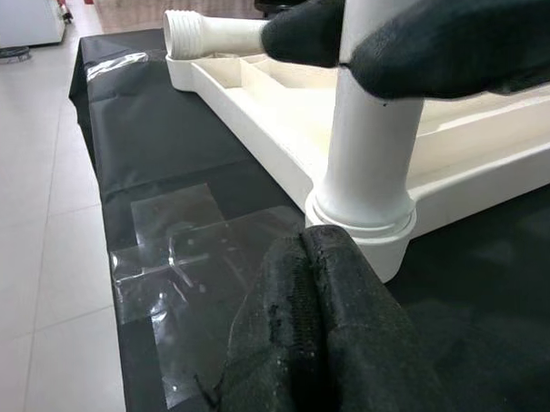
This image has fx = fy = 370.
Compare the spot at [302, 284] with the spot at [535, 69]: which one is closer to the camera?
the spot at [302, 284]
